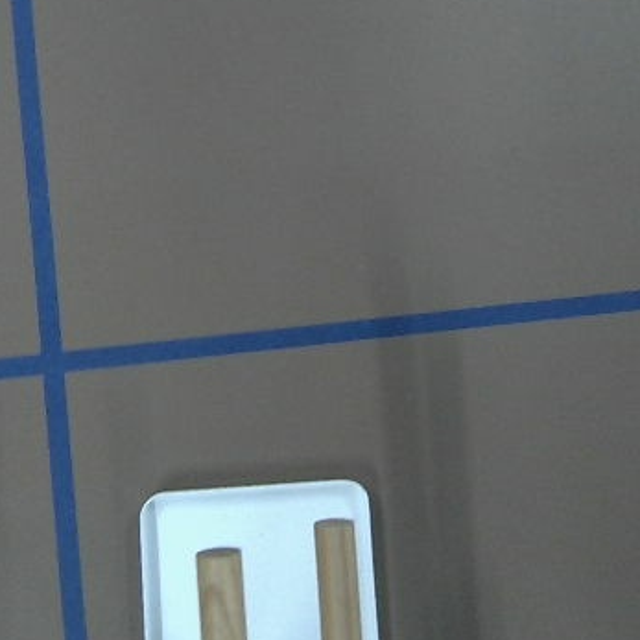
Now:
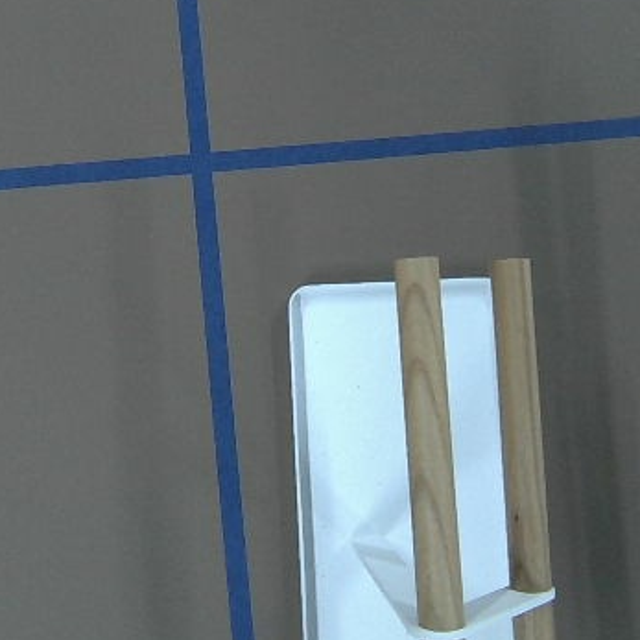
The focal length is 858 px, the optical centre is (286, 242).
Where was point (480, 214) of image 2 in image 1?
[342, 410]
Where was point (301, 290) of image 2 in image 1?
[155, 498]
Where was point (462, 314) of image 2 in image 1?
[322, 517]
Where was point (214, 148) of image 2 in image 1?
[66, 348]
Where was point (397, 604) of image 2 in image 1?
out of view
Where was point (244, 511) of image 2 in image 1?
out of view
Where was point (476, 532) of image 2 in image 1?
out of view
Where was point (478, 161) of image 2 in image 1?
[341, 354]
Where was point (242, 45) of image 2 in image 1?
[98, 237]
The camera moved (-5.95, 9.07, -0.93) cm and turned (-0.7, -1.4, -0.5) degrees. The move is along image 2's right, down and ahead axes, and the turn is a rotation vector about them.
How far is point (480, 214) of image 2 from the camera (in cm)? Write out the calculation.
Match in image 1: (342, 410)
Lens distortion: small
With the camera's turn undone = (342, 410) rotated by (0.7, 1.4, 0.5) degrees = (362, 400)
Parallax in y = 400 - 214 = 186 px
Pixels from centre = 400 - 242 = 158 px
Depth = (focal length · move down - pixels from centre · move ahead) / parallax = (858 · 9.07 - 158 · (-0.93)) / 186 = (7782.06 - (-146.94)) / 186 = 7929 / 186 = 42.6 cm
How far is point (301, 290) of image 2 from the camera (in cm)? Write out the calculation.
Match in image 1: (155, 498)
Lens distortion: small
With the camera's turn undone = (155, 498) rotated by (0.7, 1.4, 0.5) degrees = (175, 485)
Parallax in y = 485 - 290 = 195 px
Pixels from centre = 485 - 242 = 243 px
Depth = (focal length · move down - pixels from centre · move ahead) / parallax = (858 · 9.07 - 243 · (-0.93)) / 195 = (7782.06 - (-225.99)) / 195 = 8008.05 / 195 = 41.1 cm
